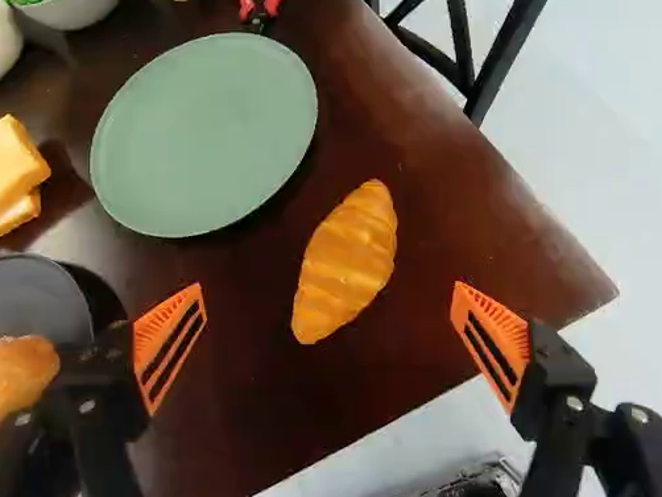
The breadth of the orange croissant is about 6.5 centimeters.
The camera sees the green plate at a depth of 34.3 centimeters.
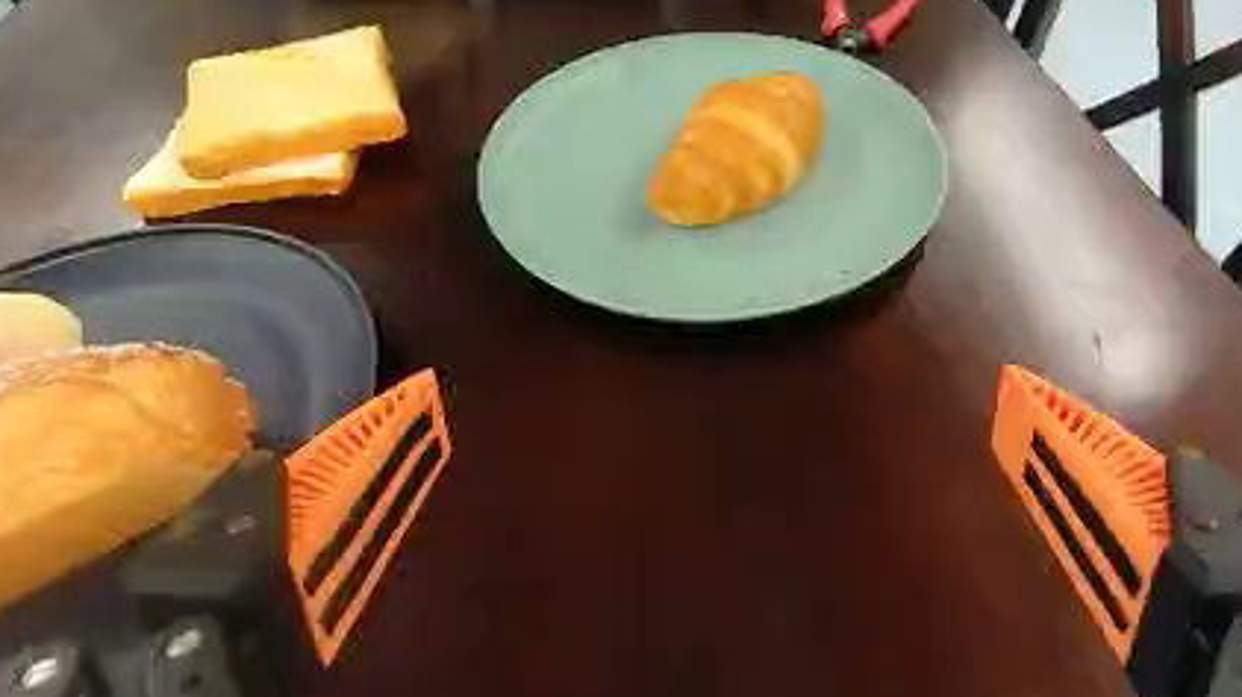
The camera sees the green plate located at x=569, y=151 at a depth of 40.5 centimeters.
